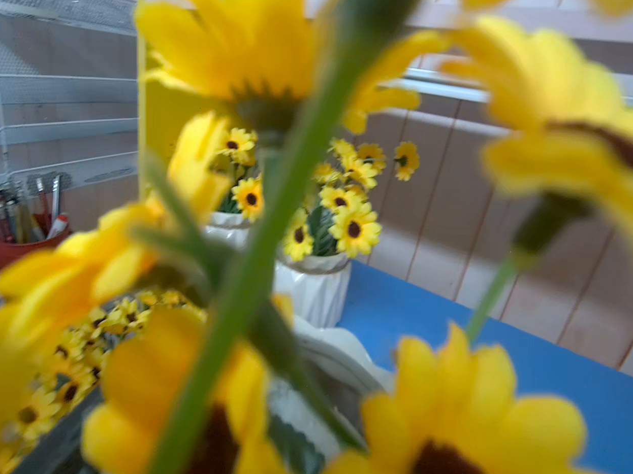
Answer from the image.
I'm about to grab the bloom @ (x=357, y=229). How wide is it?
3.4 cm
Which lies at a shorter distance from the camera: the white pot @ (x=313, y=279) or the bloom @ (x=357, y=229)?
the bloom
